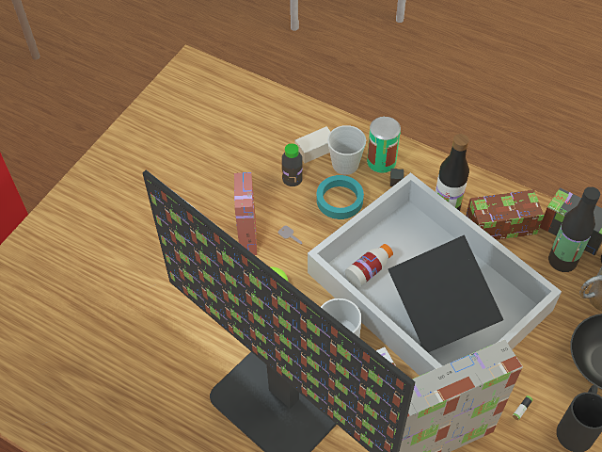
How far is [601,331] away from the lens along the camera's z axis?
5.617 feet

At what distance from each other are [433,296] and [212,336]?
0.440m

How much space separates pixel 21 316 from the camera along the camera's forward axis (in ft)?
5.770

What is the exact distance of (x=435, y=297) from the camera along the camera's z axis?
164.8cm

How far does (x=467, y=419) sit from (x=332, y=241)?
0.465 meters

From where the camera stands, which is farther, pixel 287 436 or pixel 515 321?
pixel 515 321

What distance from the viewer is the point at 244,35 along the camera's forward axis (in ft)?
10.217

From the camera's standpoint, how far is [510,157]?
9.134 ft

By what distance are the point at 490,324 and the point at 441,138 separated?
1.296 m

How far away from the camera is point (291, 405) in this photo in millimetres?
1623

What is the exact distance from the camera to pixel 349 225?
70.42 inches

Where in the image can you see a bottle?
[368,266]

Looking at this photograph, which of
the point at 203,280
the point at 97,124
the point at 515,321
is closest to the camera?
the point at 203,280

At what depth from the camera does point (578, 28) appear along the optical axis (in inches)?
122.81

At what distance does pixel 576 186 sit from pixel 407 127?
0.561 meters

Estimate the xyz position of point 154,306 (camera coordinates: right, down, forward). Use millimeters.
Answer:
(-296, 162, 1770)

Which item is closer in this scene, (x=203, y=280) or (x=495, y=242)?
(x=203, y=280)

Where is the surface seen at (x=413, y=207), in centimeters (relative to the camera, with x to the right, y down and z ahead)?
(24.4, -4.0, 190.2)
